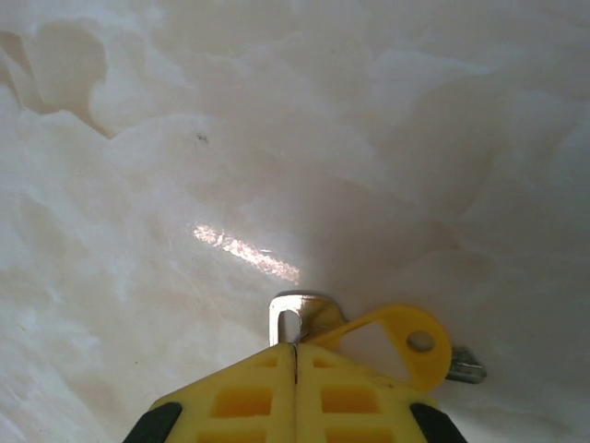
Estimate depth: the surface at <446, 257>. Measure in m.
0.079 m
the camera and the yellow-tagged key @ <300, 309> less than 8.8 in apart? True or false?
True
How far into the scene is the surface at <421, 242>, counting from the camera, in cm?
8.0 cm
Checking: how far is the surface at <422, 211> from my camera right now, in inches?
3.1 in
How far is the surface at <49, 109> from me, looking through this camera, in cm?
10.6 cm
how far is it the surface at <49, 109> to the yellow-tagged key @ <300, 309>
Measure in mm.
93 mm
